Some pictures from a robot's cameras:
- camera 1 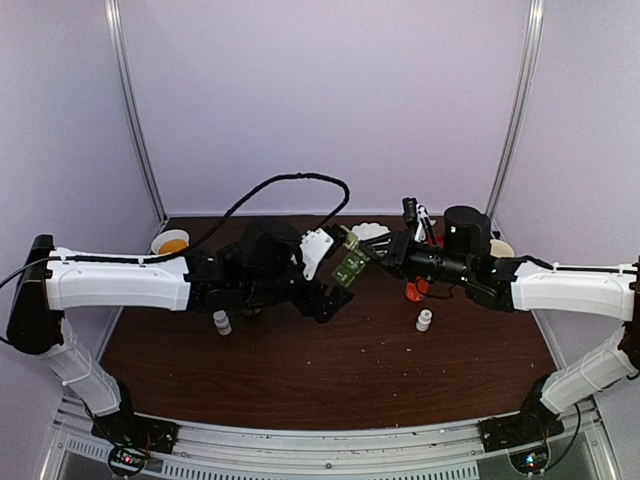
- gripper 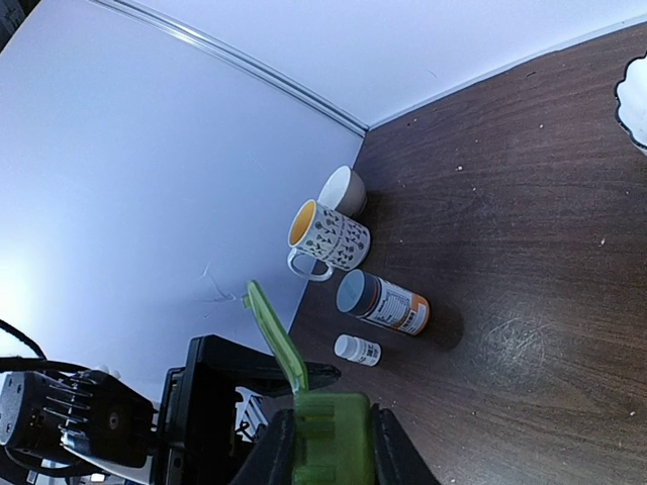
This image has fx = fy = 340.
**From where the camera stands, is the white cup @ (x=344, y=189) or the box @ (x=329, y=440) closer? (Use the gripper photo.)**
the box

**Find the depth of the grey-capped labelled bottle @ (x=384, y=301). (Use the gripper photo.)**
0.369 m

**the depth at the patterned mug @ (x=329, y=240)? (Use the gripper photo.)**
0.552 m

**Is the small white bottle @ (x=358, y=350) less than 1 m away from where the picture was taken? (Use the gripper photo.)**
yes

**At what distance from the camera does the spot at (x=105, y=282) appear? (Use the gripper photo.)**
0.609 m

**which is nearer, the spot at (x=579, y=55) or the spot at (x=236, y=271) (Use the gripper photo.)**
the spot at (x=579, y=55)

